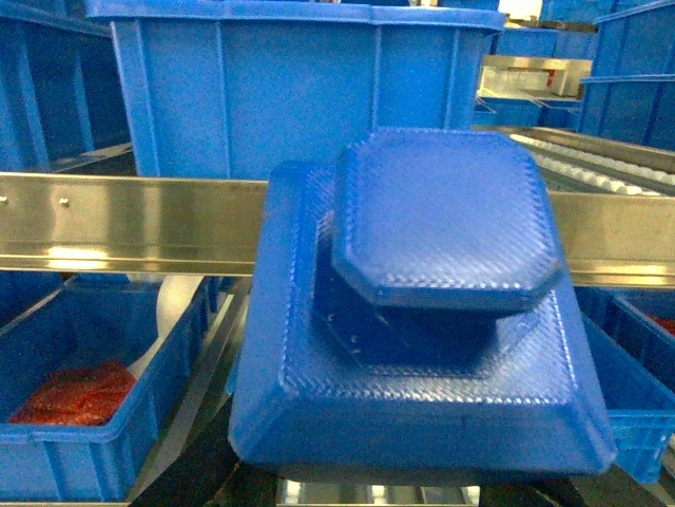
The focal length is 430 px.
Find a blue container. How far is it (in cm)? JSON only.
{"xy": [291, 79], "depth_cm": 36.8}
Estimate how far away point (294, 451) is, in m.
0.061
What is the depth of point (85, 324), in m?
1.049
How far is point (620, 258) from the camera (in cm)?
44.4
